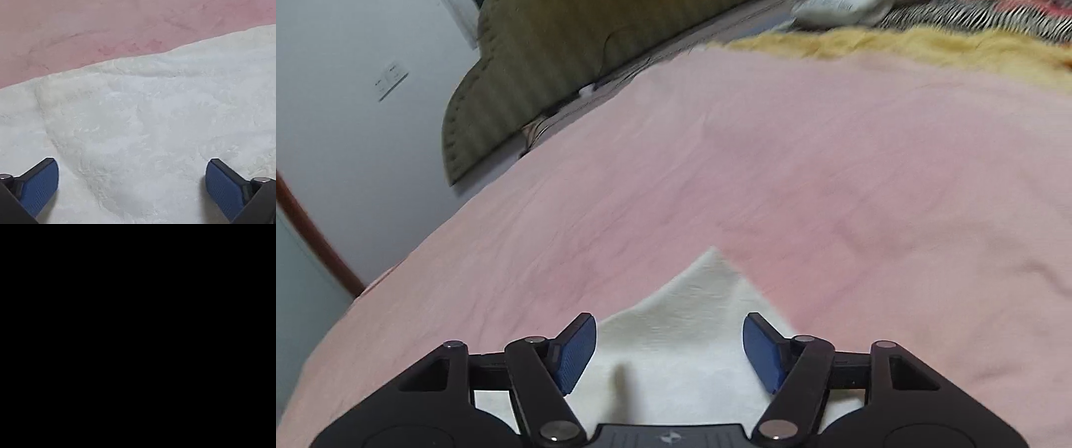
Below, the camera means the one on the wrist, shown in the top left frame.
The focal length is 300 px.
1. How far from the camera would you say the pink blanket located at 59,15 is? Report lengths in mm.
roughly 429mm
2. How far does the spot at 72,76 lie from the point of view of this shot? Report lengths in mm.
roughly 227mm
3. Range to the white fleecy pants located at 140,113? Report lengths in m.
roughly 0.197m
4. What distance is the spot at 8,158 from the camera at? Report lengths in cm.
roughly 17.6cm
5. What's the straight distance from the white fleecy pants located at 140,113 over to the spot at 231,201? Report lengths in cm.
roughly 10.0cm
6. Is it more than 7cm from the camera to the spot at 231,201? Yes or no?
yes
